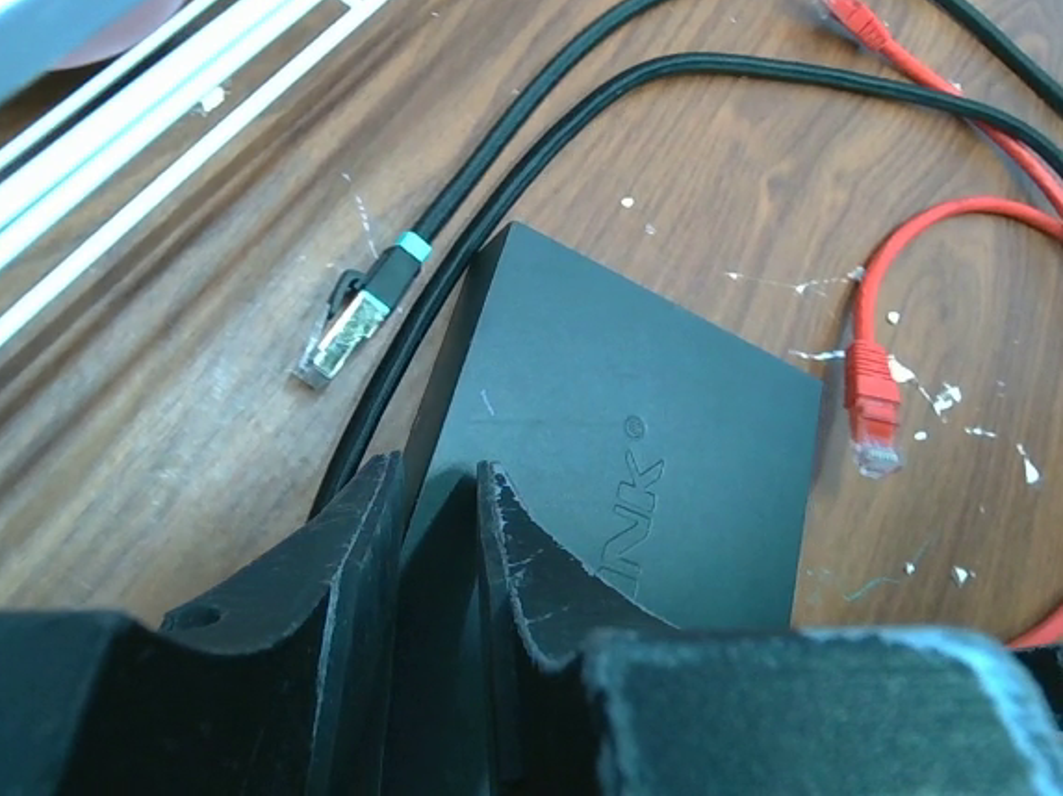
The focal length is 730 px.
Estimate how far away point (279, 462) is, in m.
0.162
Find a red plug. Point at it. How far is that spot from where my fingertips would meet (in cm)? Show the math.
Where the fingertips would meet: pixel (441, 476), depth ~ 14.8 cm
Red plug: pixel (870, 388), depth ~ 22.5 cm
Ahead = object depth - fingertip depth = 22.5 - 14.8 = 7.7 cm
Right of the fingertips ~ 13.0 cm
Down from the fingertips ~ -1.4 cm
Distance = sqrt(ahead**2 + right**2 + down**2) = sqrt(7.7**2 + 13.0**2 + (-1.4)**2) = 15.2 cm
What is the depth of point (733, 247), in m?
0.231
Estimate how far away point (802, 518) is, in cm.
18.1
